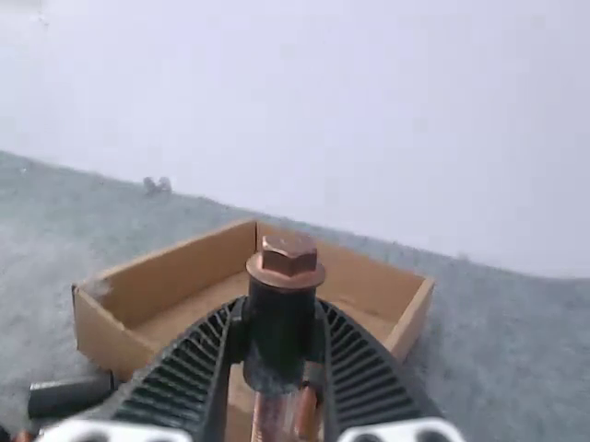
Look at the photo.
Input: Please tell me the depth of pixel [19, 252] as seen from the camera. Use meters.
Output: 0.376 m
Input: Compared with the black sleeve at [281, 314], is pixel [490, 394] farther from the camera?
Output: yep
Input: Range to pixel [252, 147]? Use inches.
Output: 19.2 in
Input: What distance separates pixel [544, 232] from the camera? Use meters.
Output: 0.400 m
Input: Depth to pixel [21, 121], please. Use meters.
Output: 0.607 m
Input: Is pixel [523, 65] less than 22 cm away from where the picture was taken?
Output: nope
